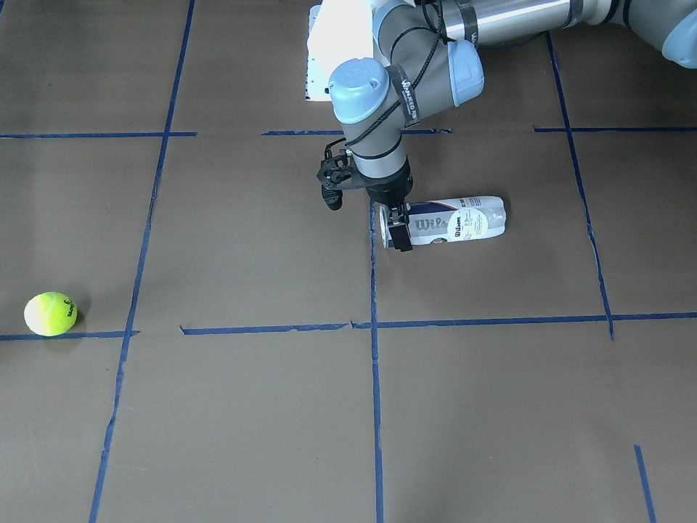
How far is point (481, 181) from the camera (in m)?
0.96
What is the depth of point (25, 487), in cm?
71.7
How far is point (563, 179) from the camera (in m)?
0.97
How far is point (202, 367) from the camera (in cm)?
79.5
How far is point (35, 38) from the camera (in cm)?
106.0
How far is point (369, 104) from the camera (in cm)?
60.8
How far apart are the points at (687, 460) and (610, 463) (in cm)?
12.0
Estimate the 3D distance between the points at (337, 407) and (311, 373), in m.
0.07
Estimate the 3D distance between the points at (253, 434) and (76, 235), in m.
0.48
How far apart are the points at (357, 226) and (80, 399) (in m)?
0.51
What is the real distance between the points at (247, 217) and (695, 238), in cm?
82.3
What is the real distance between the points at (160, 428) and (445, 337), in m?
0.46
